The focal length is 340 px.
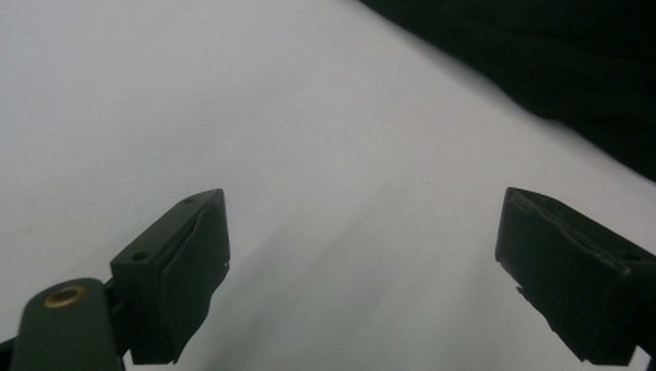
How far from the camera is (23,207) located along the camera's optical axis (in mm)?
123

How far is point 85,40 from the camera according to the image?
167mm

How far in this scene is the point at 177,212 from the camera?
0.080 m

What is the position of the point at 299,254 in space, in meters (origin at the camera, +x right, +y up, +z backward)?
(-0.011, -0.026, -0.128)

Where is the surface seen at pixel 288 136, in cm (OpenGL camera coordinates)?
(-1.8, 2.3, -15.5)

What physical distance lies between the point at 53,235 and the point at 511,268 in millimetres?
149

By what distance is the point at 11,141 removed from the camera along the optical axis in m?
0.135

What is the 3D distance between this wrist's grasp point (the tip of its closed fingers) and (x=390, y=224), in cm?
3.2

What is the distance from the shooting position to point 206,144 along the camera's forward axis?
0.481 ft

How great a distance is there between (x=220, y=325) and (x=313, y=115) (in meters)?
0.100

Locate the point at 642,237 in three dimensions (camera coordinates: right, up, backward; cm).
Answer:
(14.5, -2.4, -15.4)

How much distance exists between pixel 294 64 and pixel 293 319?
128mm

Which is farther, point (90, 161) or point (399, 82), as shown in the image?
point (399, 82)

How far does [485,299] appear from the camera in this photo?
12.9 cm

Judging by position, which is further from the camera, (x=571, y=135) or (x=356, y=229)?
(x=571, y=135)

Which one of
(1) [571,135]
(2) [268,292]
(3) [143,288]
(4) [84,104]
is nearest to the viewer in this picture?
(3) [143,288]

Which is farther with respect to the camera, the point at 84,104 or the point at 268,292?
the point at 84,104

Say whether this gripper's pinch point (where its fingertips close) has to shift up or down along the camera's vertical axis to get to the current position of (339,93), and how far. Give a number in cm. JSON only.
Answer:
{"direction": "up", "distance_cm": 5.5}

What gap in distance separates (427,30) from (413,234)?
0.135 meters

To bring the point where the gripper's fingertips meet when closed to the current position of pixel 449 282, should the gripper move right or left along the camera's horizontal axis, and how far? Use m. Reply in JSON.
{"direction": "right", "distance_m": 0.038}

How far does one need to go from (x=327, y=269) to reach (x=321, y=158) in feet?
0.165

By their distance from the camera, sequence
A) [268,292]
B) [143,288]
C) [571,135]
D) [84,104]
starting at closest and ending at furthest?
[143,288] < [268,292] < [84,104] < [571,135]

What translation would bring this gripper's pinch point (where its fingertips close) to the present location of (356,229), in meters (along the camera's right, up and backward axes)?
(0.002, -0.010, -0.023)

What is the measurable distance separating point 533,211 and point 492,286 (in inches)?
2.54

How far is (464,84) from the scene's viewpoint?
19.0 centimetres

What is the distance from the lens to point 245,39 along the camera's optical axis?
18.3cm

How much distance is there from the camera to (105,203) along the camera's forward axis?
0.128 meters
